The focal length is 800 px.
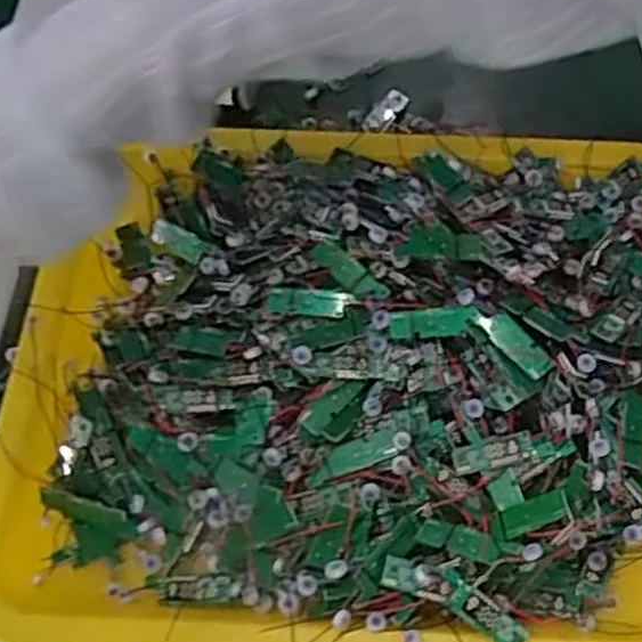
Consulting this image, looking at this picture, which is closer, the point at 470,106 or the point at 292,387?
the point at 292,387

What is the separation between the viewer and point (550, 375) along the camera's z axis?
0.345 metres

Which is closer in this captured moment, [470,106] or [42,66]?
[42,66]

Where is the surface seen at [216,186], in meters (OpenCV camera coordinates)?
(-0.052, -0.070, 0.435)

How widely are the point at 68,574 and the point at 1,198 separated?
177 millimetres

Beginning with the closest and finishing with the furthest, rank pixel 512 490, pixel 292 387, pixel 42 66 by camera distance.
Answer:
pixel 42 66 < pixel 512 490 < pixel 292 387

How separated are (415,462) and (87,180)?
0.571ft

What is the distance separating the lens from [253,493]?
1.178ft

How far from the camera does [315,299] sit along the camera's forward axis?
0.380 metres

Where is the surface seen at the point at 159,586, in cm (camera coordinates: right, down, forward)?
(-7.0, 11.9, 37.4)

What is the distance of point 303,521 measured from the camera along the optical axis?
0.348 meters

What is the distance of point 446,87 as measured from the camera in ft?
1.550

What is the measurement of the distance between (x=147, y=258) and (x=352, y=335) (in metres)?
0.125

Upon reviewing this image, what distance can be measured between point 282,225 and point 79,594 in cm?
19.2

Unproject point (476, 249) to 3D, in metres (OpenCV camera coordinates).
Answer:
(0.073, -0.034, 0.370)

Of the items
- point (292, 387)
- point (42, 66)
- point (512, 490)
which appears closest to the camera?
point (42, 66)

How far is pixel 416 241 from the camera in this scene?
370 mm

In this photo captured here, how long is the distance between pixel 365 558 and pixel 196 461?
85mm

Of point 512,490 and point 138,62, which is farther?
point 512,490

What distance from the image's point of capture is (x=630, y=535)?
309 millimetres

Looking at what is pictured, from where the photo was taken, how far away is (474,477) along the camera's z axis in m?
0.340

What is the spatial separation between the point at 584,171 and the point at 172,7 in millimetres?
216

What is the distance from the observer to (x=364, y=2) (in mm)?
329
